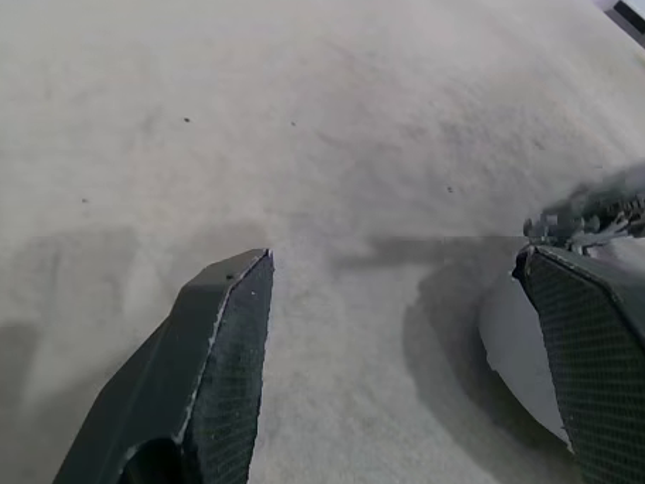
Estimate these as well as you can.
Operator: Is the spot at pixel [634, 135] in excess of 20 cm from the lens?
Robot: Yes.
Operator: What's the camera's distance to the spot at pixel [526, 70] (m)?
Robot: 0.339 m.
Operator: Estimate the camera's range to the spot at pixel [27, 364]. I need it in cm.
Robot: 11.5 cm.
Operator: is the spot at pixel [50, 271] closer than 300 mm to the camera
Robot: Yes.
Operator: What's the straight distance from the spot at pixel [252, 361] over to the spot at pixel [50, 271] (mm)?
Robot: 61 mm.
